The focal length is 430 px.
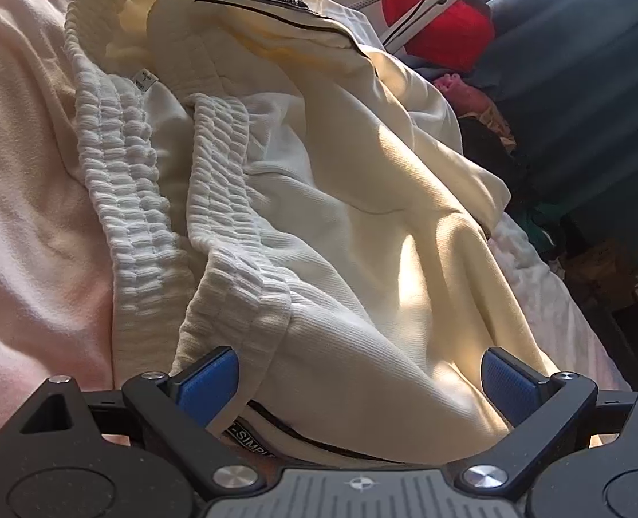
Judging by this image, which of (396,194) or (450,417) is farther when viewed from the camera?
(396,194)

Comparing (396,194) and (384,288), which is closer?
(384,288)

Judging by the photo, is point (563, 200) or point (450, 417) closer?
point (450, 417)

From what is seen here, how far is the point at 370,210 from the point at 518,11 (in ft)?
4.72

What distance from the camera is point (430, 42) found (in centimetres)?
119.5

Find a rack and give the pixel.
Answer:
(421, 19)

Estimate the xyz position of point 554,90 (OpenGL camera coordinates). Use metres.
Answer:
(0.920, 0.675, -1.415)

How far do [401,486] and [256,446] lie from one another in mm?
137

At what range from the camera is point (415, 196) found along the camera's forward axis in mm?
333

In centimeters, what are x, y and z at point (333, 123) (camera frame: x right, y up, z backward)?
(1.0, 10.9, -33.4)

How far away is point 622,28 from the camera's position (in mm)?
1150

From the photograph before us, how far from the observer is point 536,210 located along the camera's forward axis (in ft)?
4.35

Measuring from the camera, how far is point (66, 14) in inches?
6.91

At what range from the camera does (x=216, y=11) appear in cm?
26.8

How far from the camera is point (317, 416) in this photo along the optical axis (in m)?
0.18

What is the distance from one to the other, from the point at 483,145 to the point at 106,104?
3.805 feet

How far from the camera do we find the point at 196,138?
0.701 ft

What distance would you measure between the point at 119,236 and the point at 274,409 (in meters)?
0.10
